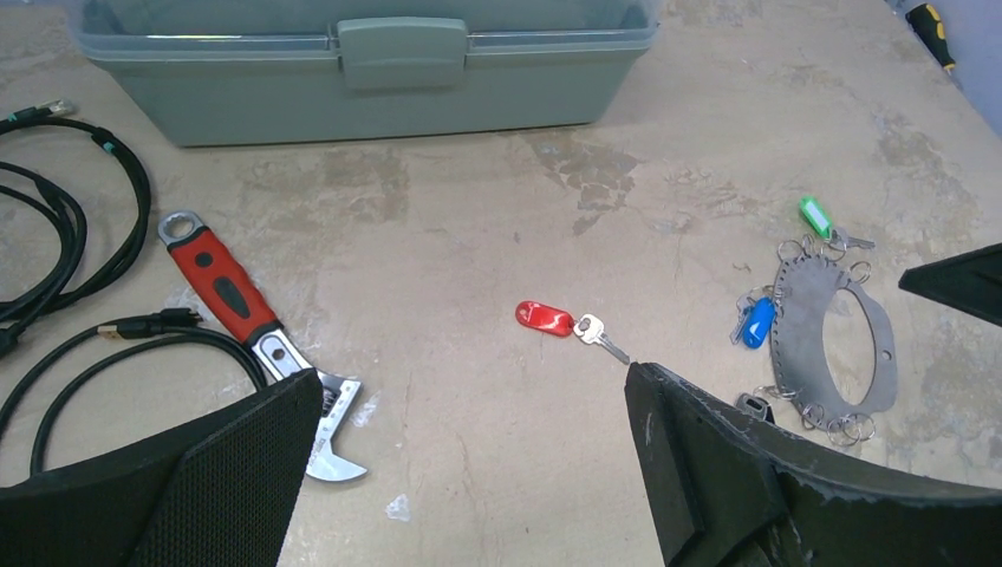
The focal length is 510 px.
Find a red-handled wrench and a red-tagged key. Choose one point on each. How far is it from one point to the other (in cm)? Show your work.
Red-handled wrench: at (214, 272), depth ≈ 38.2 cm
Red-tagged key: at (537, 315), depth ≈ 41.8 cm
Gap across the image ≈ 24.7 cm
Depth gap = 41.8 − 38.2 = 3.6 cm
Total distance = √(gap across the image² + depth gap²) = √(24.7² + 3.6²) = 25.0 cm
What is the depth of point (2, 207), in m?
0.393
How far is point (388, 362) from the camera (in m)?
0.388
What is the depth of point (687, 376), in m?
0.419
